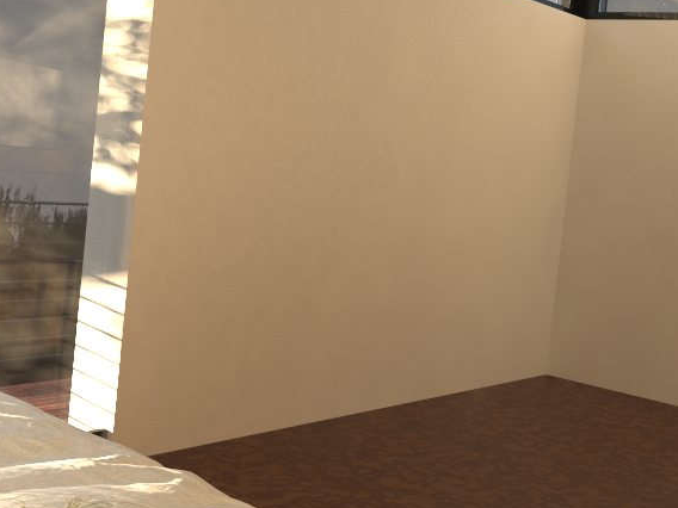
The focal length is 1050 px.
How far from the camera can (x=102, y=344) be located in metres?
3.54

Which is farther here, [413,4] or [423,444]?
[413,4]

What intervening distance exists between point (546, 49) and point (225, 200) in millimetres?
2332

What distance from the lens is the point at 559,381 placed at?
5727mm

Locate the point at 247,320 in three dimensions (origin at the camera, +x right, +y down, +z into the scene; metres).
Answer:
(-0.34, 0.25, 4.00)

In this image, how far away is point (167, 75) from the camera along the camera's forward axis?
11.6 feet

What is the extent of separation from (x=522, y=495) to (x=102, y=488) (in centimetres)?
242

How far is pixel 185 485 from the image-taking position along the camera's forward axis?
160 centimetres

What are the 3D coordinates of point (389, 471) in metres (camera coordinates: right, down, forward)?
(0.18, 0.78, 3.81)

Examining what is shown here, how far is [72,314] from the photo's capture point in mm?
3432

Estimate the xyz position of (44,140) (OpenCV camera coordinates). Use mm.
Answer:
(-898, -350, 3256)

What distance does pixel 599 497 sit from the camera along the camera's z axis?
3731 millimetres

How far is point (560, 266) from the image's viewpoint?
5.81m

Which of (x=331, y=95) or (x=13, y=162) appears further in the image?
(x=331, y=95)

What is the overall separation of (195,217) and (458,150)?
1637mm

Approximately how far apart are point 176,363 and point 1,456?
2041 millimetres

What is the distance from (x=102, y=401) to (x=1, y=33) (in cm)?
124

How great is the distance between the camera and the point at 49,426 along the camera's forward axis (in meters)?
1.85

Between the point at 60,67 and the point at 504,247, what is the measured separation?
108 inches

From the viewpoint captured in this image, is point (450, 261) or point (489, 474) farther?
point (450, 261)

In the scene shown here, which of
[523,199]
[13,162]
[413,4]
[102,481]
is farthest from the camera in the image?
[523,199]

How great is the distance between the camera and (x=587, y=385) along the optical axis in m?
5.67

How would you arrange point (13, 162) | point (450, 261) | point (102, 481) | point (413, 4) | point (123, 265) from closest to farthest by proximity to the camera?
point (102, 481) < point (13, 162) < point (123, 265) < point (413, 4) < point (450, 261)
